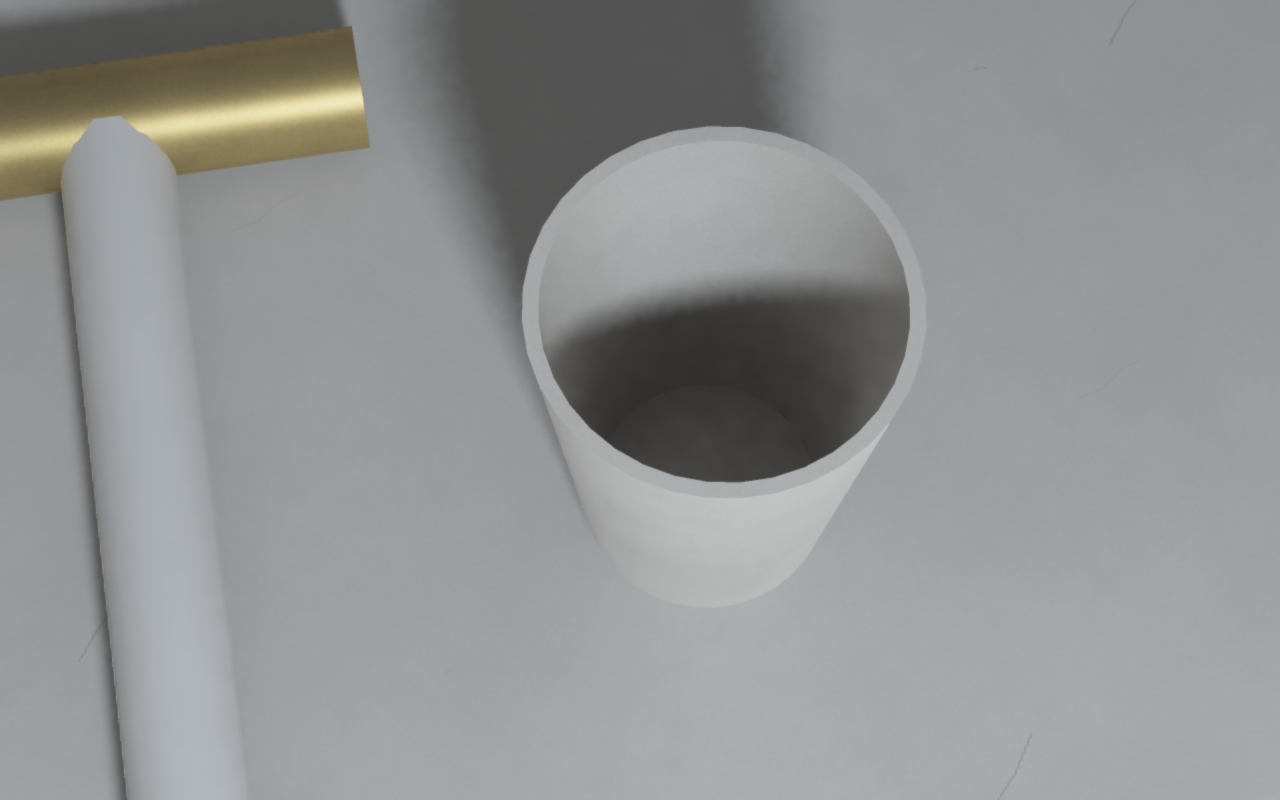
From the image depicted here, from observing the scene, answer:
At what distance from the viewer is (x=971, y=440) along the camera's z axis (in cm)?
64.7

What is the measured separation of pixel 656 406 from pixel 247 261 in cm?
9.7

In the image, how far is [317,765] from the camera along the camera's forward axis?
0.618 m

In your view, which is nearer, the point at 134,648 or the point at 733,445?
the point at 134,648

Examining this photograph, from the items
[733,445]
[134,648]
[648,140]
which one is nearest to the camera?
[648,140]

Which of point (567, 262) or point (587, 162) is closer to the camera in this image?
point (567, 262)

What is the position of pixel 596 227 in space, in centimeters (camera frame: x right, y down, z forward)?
(-0.8, -3.3, 57.0)

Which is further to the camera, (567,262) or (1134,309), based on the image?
(1134,309)

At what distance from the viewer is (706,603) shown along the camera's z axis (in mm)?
628

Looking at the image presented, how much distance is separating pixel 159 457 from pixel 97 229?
54 millimetres

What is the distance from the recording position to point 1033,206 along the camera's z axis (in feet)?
2.190

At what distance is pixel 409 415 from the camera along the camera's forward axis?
647 mm

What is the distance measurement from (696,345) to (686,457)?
1.01 inches

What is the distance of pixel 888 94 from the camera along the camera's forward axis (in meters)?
0.677

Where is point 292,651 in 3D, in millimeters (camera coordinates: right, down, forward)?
(-73, 53, 627)

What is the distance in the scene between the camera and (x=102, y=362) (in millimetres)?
625

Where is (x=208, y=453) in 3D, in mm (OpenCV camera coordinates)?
(-90, 11, 627)

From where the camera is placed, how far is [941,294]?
2.163 feet

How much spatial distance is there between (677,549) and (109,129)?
16.1 centimetres

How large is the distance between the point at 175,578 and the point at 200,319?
72 millimetres

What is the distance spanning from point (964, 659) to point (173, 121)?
20.4 centimetres

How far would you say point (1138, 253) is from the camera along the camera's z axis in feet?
2.178

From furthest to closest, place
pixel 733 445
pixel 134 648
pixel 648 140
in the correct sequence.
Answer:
pixel 733 445 → pixel 134 648 → pixel 648 140
